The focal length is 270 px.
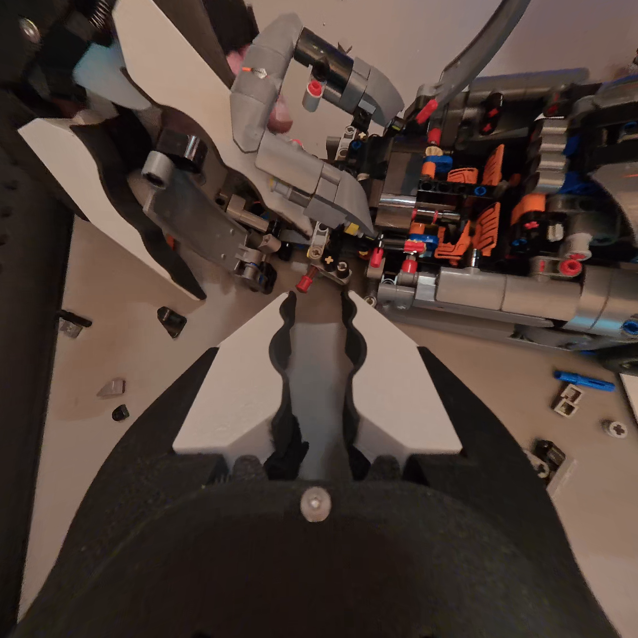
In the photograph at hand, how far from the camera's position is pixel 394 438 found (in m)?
0.065

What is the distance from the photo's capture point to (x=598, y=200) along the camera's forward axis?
97 mm

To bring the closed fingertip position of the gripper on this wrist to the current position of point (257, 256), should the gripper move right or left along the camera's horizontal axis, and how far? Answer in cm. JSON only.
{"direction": "left", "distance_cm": 3.6}

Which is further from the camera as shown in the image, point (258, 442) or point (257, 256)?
point (257, 256)

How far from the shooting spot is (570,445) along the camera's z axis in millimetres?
132

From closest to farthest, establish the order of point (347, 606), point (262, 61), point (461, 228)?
point (347, 606)
point (262, 61)
point (461, 228)

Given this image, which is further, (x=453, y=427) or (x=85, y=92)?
(x=85, y=92)

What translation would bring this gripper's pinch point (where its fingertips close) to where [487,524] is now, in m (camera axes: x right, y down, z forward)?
(0.029, 0.051, -0.105)

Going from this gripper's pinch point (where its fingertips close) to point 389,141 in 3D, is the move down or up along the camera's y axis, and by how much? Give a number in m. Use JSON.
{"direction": "up", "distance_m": 0.071}

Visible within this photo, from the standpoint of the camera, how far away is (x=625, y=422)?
13.2 cm

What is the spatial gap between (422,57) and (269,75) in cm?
17.6

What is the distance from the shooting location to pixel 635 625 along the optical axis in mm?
114

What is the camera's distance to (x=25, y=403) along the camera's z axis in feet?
0.525

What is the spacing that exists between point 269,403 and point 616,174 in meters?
0.133

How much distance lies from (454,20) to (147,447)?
329mm

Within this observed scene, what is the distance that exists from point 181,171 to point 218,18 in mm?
65

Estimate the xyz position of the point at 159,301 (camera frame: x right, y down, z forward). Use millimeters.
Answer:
(-106, -12, 178)

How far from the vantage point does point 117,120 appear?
141 mm

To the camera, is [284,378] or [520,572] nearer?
[520,572]

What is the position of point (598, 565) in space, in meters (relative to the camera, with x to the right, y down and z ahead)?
(0.126, 0.110, 0.120)

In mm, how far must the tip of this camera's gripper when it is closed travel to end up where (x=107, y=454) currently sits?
157

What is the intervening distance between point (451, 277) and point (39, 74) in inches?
7.11

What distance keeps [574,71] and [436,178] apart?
0.209 feet

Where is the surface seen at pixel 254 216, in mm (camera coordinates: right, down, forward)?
(-36, -57, 149)

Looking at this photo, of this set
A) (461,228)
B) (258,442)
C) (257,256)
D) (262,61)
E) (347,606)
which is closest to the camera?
(347,606)

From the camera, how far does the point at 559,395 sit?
136mm

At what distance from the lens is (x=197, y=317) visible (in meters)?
0.172
